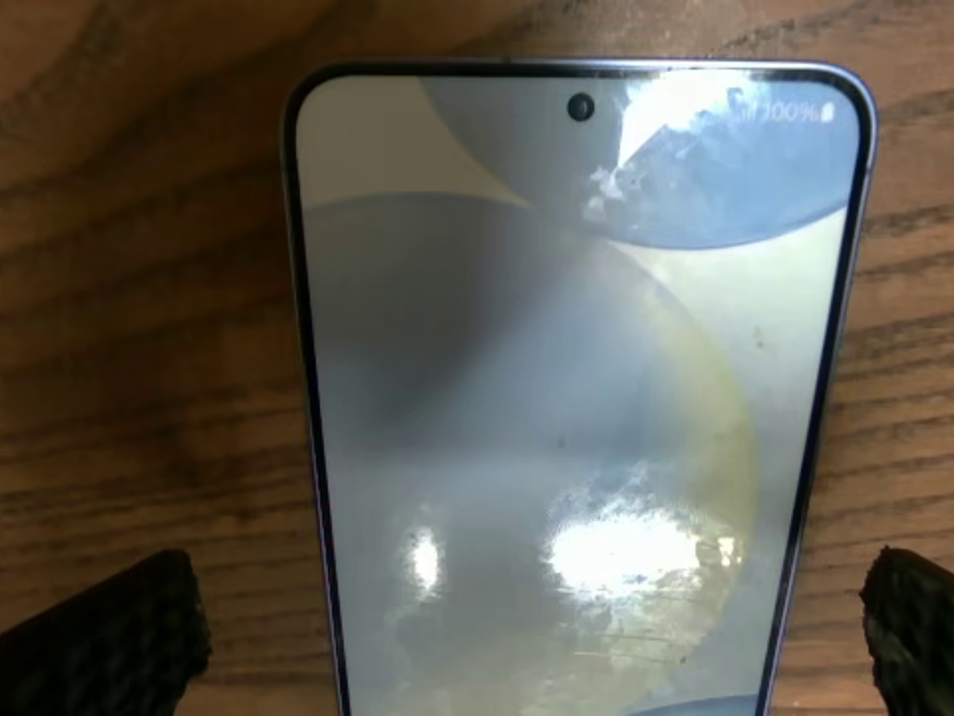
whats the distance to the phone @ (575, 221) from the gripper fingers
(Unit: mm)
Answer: 54 mm
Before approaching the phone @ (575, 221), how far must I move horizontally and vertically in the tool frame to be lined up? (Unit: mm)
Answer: 9 mm to the right and 51 mm up
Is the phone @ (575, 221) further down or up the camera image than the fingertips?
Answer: up
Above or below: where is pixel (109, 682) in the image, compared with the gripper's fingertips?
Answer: below
